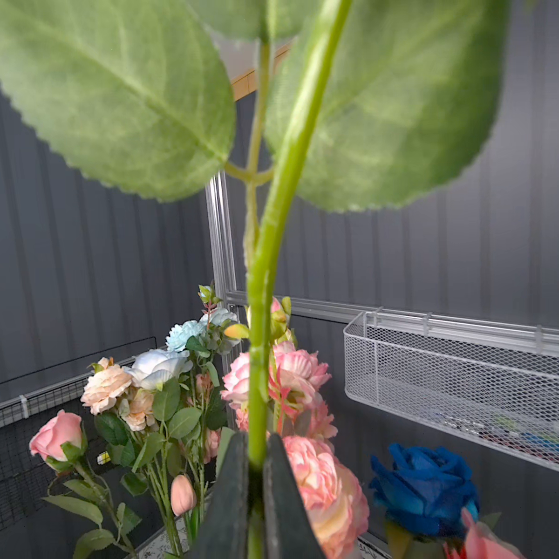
If the camera turned away from the pale blue-white rose at pixel [157, 365] by mistake, from which edge of the view would the pale blue-white rose at pixel [157, 365] leave, left or right?
Answer: Left
To swap the places of the peach rose at pixel [61, 429] and the pale blue-white rose at pixel [157, 365], which way in the image must the peach rose at pixel [61, 429] move, right or left?
Answer: Right
